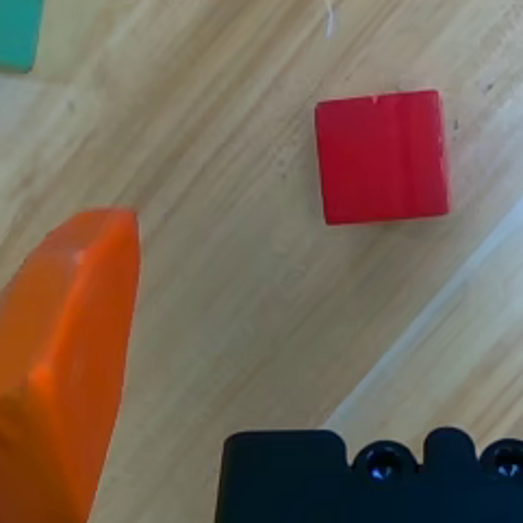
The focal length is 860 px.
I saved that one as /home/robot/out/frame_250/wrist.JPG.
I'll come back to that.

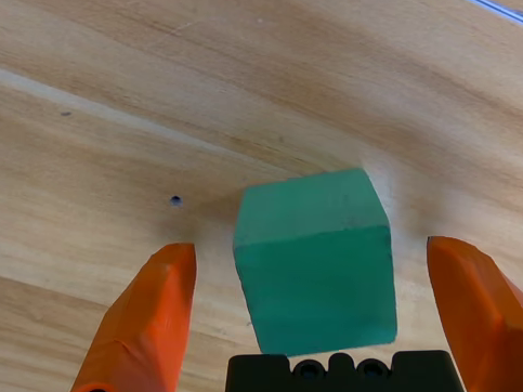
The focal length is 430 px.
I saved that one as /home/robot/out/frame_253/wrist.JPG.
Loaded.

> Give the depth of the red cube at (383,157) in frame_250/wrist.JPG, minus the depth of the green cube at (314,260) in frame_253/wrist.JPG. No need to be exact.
16cm
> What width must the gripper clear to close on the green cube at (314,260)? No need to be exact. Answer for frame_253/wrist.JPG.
4cm
